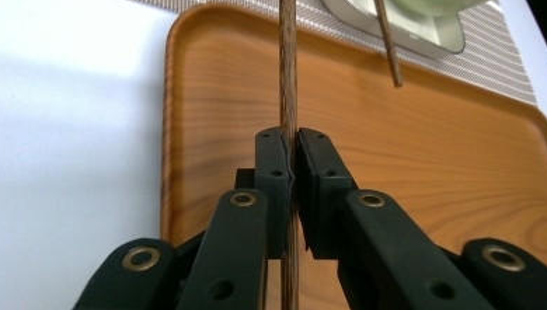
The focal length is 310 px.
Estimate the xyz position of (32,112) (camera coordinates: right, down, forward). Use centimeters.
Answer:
(-8.2, -1.4, 10.1)

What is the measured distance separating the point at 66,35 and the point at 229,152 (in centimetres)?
7.7

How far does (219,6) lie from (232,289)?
13.2 centimetres

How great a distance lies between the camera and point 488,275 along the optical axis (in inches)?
2.05

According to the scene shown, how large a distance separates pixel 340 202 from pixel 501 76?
0.345m

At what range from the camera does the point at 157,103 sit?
12.6cm

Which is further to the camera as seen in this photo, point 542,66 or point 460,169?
point 542,66

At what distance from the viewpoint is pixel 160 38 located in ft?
0.448

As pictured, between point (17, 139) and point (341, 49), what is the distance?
16.2 centimetres

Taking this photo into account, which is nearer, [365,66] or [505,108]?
[365,66]

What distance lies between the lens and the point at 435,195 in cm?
19.3

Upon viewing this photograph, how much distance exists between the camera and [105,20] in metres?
0.126

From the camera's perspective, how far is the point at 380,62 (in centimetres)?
20.0

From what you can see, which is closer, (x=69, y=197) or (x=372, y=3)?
(x=69, y=197)

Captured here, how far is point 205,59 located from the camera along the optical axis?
140mm

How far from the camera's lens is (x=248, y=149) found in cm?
13.6

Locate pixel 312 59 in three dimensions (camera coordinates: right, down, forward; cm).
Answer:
(2.2, -5.5, 17.6)

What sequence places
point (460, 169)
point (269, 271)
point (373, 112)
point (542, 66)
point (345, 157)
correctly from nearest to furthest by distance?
1. point (269, 271)
2. point (345, 157)
3. point (373, 112)
4. point (460, 169)
5. point (542, 66)

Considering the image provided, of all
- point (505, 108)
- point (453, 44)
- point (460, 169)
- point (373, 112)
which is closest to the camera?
point (373, 112)

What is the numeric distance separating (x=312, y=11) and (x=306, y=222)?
0.159 metres

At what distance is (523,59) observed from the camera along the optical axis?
37.6 centimetres

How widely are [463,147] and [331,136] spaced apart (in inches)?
5.13

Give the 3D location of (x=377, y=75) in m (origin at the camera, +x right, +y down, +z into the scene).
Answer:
(0.070, -0.053, 0.204)
